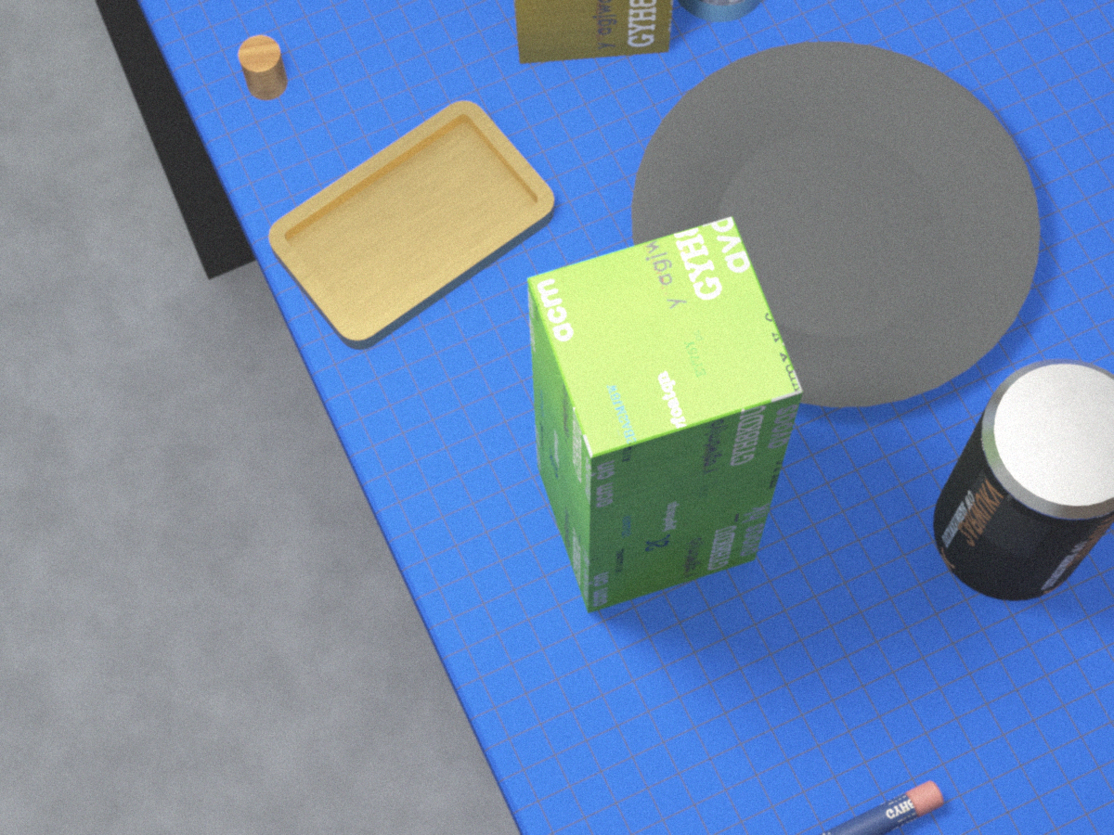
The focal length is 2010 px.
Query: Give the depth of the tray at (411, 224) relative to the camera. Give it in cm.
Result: 93.5
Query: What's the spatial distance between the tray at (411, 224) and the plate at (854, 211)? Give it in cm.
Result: 20.6
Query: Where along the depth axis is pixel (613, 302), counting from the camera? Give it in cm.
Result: 70.4
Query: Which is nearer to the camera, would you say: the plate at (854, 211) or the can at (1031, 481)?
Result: can
